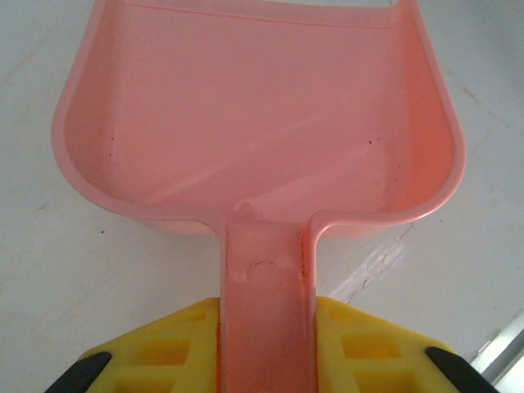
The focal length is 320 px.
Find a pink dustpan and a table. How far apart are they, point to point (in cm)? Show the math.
Pink dustpan: pixel (254, 123), depth ≈ 14.1 cm
Table: pixel (74, 270), depth ≈ 14.0 cm
Offset in the image plane ≈ 10.2 cm
Depth offset = 14.1 − 14.0 = 0.1 cm
Distance = √(offset in the image plane² + depth offset²) = √(10.2² + 0.1²) = 10.2 cm
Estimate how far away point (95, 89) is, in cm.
12.3
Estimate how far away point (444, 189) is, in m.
0.100
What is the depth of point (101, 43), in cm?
13.1
